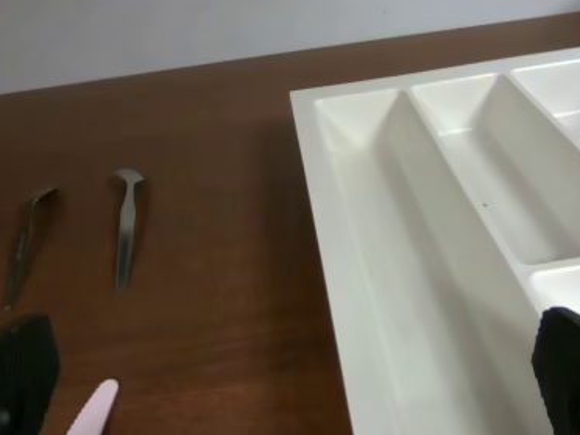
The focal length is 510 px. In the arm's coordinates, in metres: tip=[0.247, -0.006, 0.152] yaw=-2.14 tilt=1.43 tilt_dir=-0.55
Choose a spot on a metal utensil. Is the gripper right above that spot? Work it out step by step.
Metal utensil: at (133, 178)
Spot straight below the gripper: below the image
Gap right in the image ≈ -0.159 m
Gap up in the image ≈ 0.282 m
Image right, in the arm's axes = (cos(yaw), sin(yaw)) = (cos(-2.14), sin(-2.14)) = (-0.539, -0.842)
Image up, in the arm's axes = (-sin(yaw), cos(yaw)) = (0.842, -0.539)
Move = gap right · image right + gap up · image up = -0.159 · (-0.539, -0.842) + 0.282 · (0.842, -0.539) = (0.323, -0.018) m
New position = tip + move = (0.247, -0.006) + (0.323, -0.018) = (0.570, -0.024) m
Distance to move = √(0.323² + (-0.018)²) = 0.324 m
Lined up (within 0.02 m)? 0.324 ≥ 0.02, so no
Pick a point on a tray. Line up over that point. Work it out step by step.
Tray: at (569, 178)
Spot straight below the gripper: below the image
Gap right in the image ≈ 0.164 m
Gap up in the image ≈ 0.211 m
Image right, in the arm's axes = (cos(yaw), sin(yaw)) = (cos(-2.14), sin(-2.14)) = (-0.539, -0.842)
Image up, in the arm's axes = (-sin(yaw), cos(yaw)) = (0.842, -0.539)
Move = gap right · image right + gap up · image up = 0.164 · (-0.539, -0.842) + 0.211 · (0.842, -0.539) = (0.089, -0.252) m
New position = tip + move = (0.247, -0.006) + (0.089, -0.252) = (0.336, -0.258) m
Distance to move = √(0.089² + (-0.252)²) = 0.267 m
Lined up already (within 0.02 m)? 0.267 ≥ 0.02, so no
